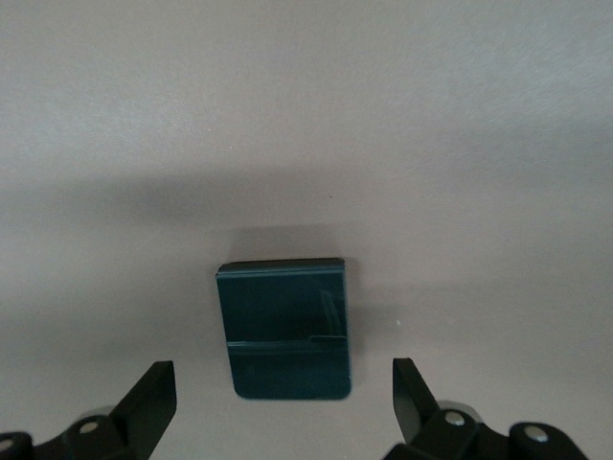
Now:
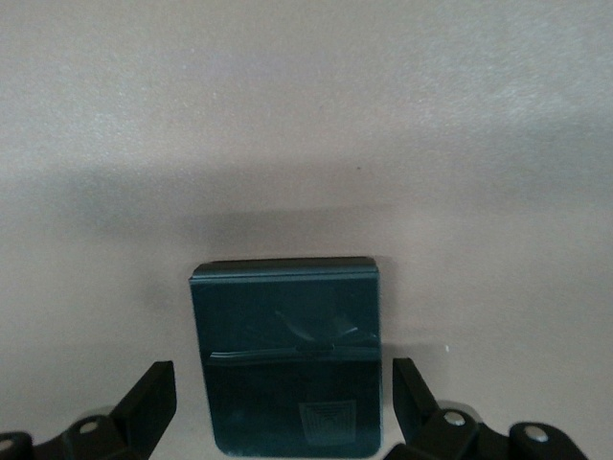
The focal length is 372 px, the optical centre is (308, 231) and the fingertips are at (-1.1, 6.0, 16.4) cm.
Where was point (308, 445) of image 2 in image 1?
[300, 391]
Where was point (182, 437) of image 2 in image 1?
[210, 390]
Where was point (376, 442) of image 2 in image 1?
[347, 387]
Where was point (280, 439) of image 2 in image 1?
[280, 387]
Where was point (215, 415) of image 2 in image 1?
[234, 370]
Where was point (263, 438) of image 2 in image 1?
[268, 386]
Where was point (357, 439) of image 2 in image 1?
[334, 386]
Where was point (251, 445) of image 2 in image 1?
[260, 391]
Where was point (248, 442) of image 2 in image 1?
[258, 389]
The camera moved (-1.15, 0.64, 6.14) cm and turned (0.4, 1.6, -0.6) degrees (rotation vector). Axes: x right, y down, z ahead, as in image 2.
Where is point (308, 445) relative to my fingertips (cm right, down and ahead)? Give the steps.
Match in image 1: (300, 391)
Lens distortion: small
Corrected for the turn = (300, 391) rotated by (-0.4, -1.6, 0.6) degrees = (288, 394)
Disparity in y = 394 - 445 = -51 px
Pixels from centre = 394 - 231 = 163 px
Depth = (focal length · move down - pixels from centre · move ahead) / disparity = (372 · 0.64 - 163 · 6.14) / (-51) = (238.08 - 1000.82) / (-51) = -762.74 / (-51) = 15.0 cm
Right of the camera = (x - centre x) · depth / focal length = (308 - 308) · 15.0 / 372 = 0.0 cm
Down from the camera = (y - centre y) · depth / focal length = (445 - 231) · 15.0 / 372 = 8.6 cm
From the fingertips = (right, down, depth) - fingertips = (0.0, 8.6, 15.0) - (-1.1, 6.0, 16.4) = (1.1, 2.6, -1.4) cm
Between the fingers? no
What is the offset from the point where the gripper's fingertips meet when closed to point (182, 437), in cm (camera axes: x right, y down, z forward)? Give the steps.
Match in image 1: (210, 390)
Lens distortion: small
Corrected for the turn = (210, 390) rotated by (-0.4, -1.6, 0.6) degrees = (197, 393)
Disparity in y = 393 - 437 = -44 px
Pixels from centre = 393 - 231 = 162 px
Depth = (focal length · move down - pixels from centre · move ahead) / disparity = (372 · 0.64 - 162 · 6.14) / (-44) = (238.08 - 994.68) / (-44) = -756.6 / (-44) = 17.2 cm
Right of the camera = (x - centre x) · depth / focal length = (182 - 308) · 17.2 / 372 = -5.8 cm
Down from the camera = (y - centre y) · depth / focal length = (437 - 231) · 17.2 / 372 = 9.5 cm
From the fingertips = (right, down, depth) - fingertips = (-5.8, 9.5, 17.2) - (-1.1, 6.0, 16.4) = (-4.7, 3.5, 0.8) cm
Between the fingers? no
